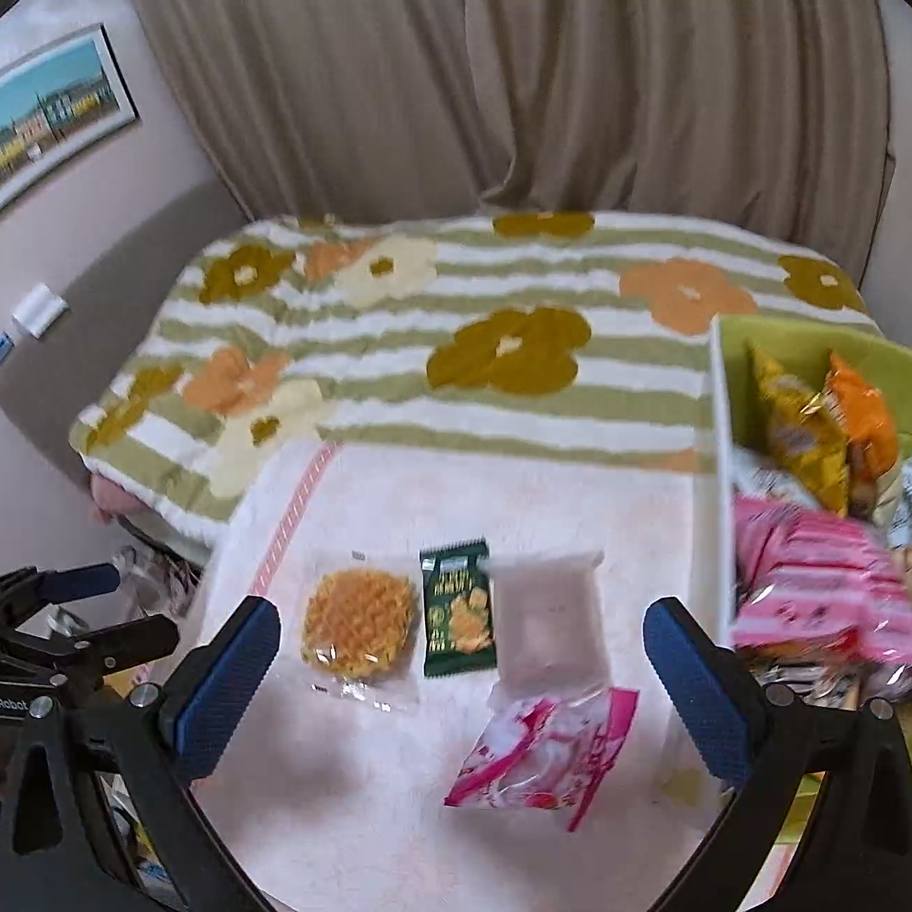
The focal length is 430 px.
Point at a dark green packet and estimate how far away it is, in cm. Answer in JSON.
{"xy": [457, 607], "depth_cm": 29.1}
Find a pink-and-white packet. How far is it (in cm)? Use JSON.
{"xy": [547, 751], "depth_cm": 18.5}
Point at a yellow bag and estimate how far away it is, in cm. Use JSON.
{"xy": [803, 436], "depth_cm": 19.9}
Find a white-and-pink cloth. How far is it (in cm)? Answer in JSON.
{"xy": [389, 772], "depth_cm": 23.6}
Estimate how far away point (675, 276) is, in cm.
76.0
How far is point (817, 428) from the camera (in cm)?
18.9
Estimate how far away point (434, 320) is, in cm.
82.8
